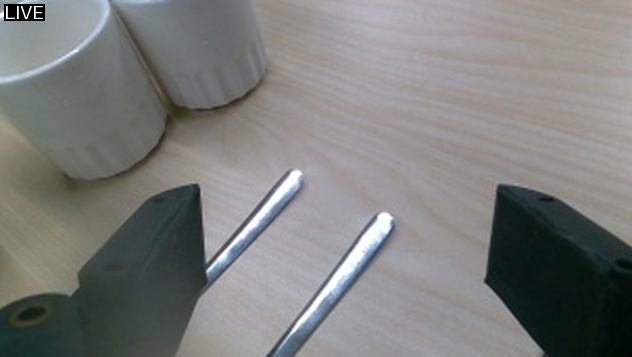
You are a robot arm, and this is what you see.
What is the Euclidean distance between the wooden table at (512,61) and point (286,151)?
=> 12.3 cm.
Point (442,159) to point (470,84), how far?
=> 5.0 cm.
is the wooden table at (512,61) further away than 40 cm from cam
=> No.
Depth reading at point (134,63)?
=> 20.4 cm.
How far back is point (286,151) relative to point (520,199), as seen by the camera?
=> 12.5 cm.
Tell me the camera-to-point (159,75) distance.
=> 22.2 cm.
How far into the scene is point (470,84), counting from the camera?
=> 22.6 cm.
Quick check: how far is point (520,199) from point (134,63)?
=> 17.6 cm.
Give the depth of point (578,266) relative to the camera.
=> 7.3 cm.
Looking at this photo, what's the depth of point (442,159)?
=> 20.0 cm.
